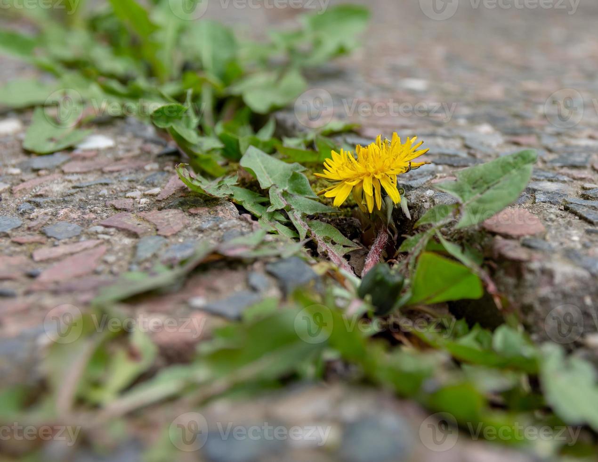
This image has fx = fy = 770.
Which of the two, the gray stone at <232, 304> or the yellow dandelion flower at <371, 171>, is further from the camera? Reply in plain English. Of the gray stone at <232, 304> and the yellow dandelion flower at <371, 171>, the one with the larger depth is the yellow dandelion flower.
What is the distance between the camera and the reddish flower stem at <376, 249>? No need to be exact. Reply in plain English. The camera's distance to the reddish flower stem at <376, 249> comes out to 24 cm.
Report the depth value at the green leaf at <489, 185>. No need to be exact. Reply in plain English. Seen from the camera, the green leaf at <489, 185> lies at a depth of 23 cm.
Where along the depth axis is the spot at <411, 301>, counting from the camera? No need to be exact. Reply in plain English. In camera coordinates, the spot at <411, 301> has a depth of 22 cm.
